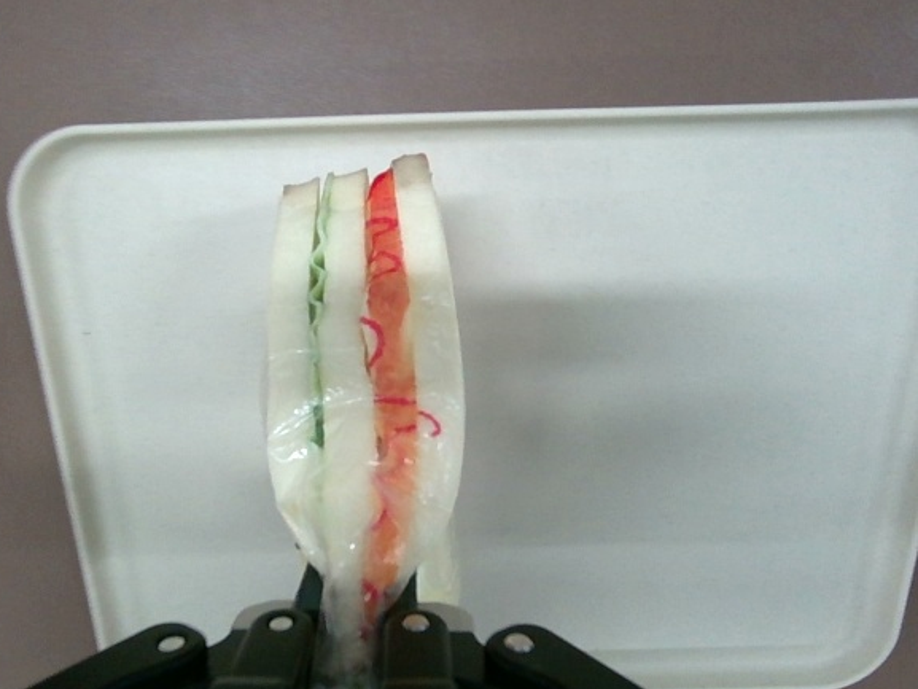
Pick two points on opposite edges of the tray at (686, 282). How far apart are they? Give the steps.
Real span ≈ 22.8 cm
Opposite edges: (462, 115), (476, 620)
Apparent span = sqrt((476 - 462)^2 + (620 - 115)^2) = 505 px
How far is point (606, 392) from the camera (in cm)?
26.7
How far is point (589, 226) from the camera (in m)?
0.248
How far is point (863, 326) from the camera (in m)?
0.259
